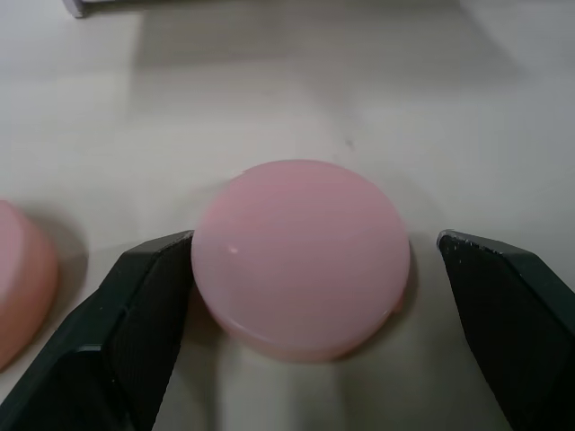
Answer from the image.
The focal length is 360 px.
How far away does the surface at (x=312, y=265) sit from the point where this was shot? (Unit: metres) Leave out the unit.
0.083
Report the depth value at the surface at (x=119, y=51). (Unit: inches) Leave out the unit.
6.7
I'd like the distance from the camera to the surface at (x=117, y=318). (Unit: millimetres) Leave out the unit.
60
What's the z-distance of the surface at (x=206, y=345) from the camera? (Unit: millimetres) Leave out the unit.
91
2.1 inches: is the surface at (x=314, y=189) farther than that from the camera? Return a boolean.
true
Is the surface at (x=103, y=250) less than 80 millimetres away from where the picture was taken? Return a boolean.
false
